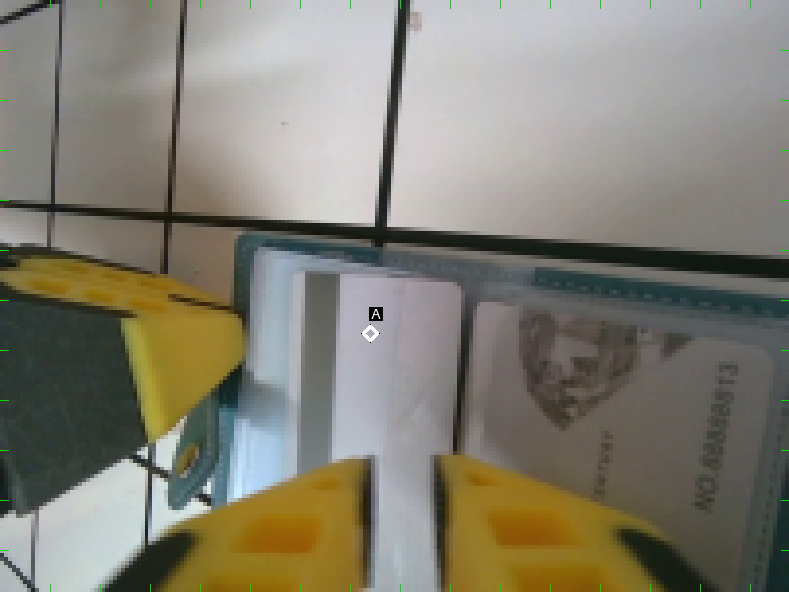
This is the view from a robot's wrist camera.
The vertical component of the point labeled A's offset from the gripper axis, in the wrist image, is 10 millimetres up.
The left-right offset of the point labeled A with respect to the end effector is 8 millimetres to the left.
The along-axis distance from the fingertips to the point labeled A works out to 39 millimetres.
